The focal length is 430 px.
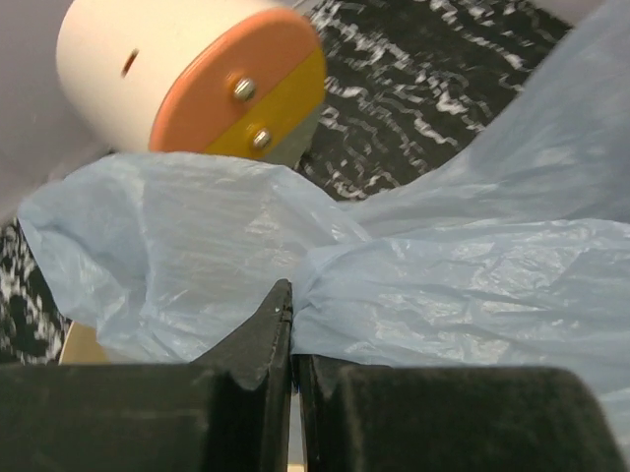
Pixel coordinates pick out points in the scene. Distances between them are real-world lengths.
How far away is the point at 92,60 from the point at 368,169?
0.34 metres

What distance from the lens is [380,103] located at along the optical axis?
2.025 feet

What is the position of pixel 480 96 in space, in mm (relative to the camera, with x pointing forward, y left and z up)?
(608, -234, 196)

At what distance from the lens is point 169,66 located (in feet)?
1.12

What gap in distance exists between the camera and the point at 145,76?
1.146ft

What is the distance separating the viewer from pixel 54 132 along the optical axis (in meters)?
0.57

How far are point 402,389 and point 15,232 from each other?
27.39 inches

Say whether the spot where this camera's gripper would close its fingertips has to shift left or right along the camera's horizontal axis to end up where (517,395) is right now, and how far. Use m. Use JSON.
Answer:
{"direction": "right", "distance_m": 0.023}

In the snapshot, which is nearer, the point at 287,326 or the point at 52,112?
the point at 287,326

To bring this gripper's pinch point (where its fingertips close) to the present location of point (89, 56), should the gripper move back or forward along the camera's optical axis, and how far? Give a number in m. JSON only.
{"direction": "forward", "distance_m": 0.233}

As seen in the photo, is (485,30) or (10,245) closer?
(10,245)

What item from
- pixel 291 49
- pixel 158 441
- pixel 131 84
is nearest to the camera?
pixel 158 441

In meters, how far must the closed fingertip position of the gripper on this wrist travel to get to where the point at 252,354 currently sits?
0.07

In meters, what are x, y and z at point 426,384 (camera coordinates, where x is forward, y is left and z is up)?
(0.033, -0.009, -0.012)

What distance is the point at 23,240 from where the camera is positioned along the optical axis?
0.57 m

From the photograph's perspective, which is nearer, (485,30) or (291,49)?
(291,49)

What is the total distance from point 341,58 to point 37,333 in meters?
0.57

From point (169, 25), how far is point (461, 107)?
1.350ft

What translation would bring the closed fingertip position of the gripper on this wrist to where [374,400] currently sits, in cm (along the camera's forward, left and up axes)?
(-11.7, -1.2, 0.7)

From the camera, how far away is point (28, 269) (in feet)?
1.82

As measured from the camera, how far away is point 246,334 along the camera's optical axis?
94 mm

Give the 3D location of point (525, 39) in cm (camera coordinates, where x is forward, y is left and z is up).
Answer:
(64.2, -31.4, 29.3)

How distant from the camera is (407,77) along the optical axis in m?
0.63

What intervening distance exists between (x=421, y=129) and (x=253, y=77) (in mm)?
290

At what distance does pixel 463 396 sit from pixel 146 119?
37.0 centimetres

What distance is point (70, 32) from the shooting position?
39.3 cm

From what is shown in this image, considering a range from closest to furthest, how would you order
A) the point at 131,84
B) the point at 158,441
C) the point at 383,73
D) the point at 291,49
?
the point at 158,441 < the point at 131,84 < the point at 291,49 < the point at 383,73
